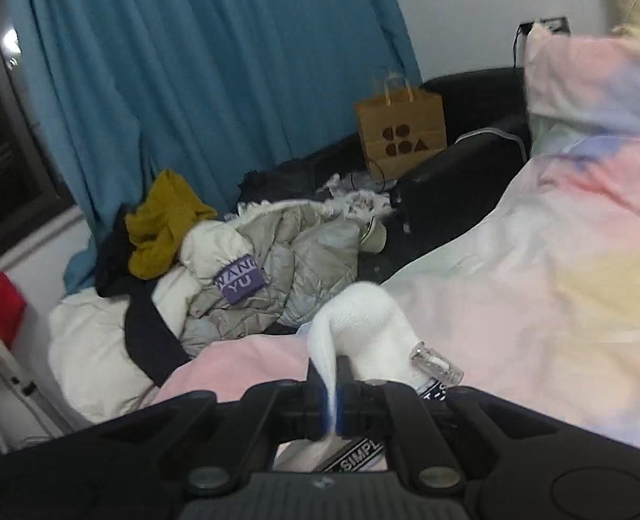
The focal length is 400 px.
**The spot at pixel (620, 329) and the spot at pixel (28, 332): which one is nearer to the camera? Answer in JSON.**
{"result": "spot at pixel (620, 329)"}

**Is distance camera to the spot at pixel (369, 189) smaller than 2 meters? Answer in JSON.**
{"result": true}

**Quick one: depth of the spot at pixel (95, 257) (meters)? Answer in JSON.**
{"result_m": 1.10}

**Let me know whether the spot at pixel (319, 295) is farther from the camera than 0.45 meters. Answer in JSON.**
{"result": true}

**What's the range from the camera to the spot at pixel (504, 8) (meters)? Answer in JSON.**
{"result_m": 1.09}

